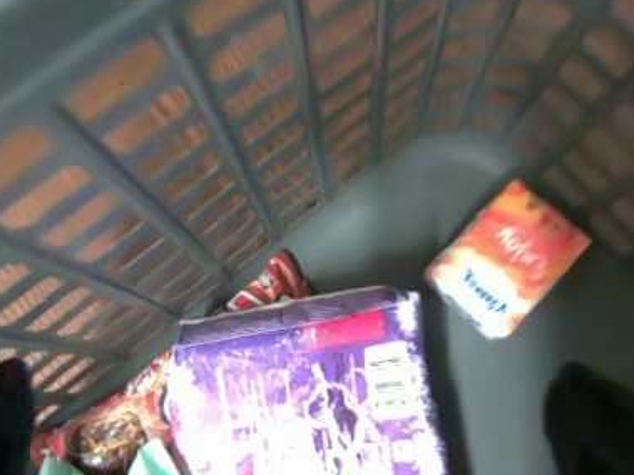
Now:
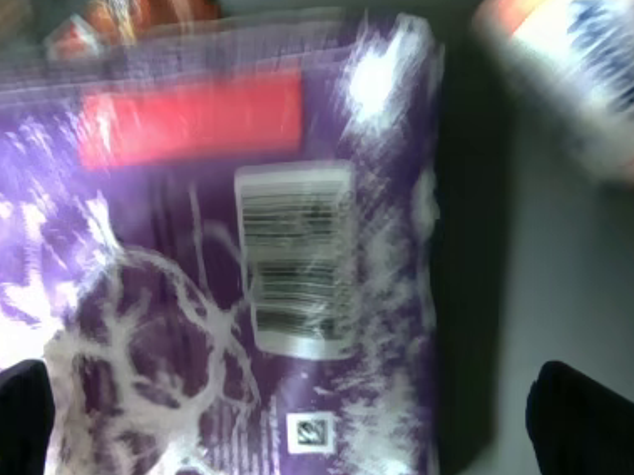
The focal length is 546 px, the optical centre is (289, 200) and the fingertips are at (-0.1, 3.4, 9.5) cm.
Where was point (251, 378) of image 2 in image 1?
[376, 433]
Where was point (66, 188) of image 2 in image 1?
[300, 360]
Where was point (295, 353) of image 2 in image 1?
[392, 417]
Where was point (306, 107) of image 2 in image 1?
[386, 321]
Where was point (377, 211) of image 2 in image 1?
[413, 358]
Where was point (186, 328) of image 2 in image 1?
[349, 412]
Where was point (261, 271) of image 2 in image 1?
[375, 386]
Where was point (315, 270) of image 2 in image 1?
[395, 382]
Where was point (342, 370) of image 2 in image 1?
[411, 421]
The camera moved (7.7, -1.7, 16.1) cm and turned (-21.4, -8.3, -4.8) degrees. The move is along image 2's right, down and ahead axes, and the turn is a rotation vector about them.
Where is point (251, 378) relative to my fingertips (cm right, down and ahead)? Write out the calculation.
In image 1: (376, 433)
Lens distortion: small
Corrected for the turn = (376, 433) rotated by (21.4, 8.3, 4.8) degrees = (439, 229)
Parallax in x = 439 - 251 = 188 px
Pixels from centre = 439 - 289 = 150 px
Depth = (focal length × move right - pixels from centre × move ahead) / parallax = (546 × 7.7 - 150 × 16.1) / 188 = (4204.2 - 2415) / 188 = 1789.2 / 188 = 9.5 cm
Right of the camera = (x - centre x) × depth / focal length = (251 - 289) × 9.5 / 546 = -0.7 cm
Down from the camera = (y - centre y) × depth / focal length = (378 - 200) × 9.5 / 546 = 3.1 cm
Offset = (right, down, depth) - fingertips = (-0.7, 3.1, 9.5) - (-0.1, 3.4, 9.5) = (-0.6, -0.3, 0.0) cm
Between the fingers? yes
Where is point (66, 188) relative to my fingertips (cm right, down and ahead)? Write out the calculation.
In image 1: (300, 360)
Lens distortion: small
Corrected for the turn = (300, 360) rotated by (21.4, 8.3, 4.8) degrees = (374, 156)
Parallax in x = 374 - 66 = 308 px
Pixels from centre = 374 - 289 = 85 px
Depth = (focal length × move right - pixels from centre × move ahead) / parallax = (546 × 7.7 - 85 × 16.1) / 308 = (4204.2 - 1368.5) / 308 = 2835.7 / 308 = 9.2 cm
Right of the camera = (x - centre x) × depth / focal length = (66 - 289) × 9.2 / 546 = -3.8 cm
Down from the camera = (y - centre y) × depth / focal length = (188 - 200) × 9.2 / 546 = -0.2 cm
Offset = (right, down, depth) - fingertips = (-3.8, -0.2, 9.2) - (-0.1, 3.4, 9.5) = (-3.7, -3.6, -0.3) cm
Between the fingers? no
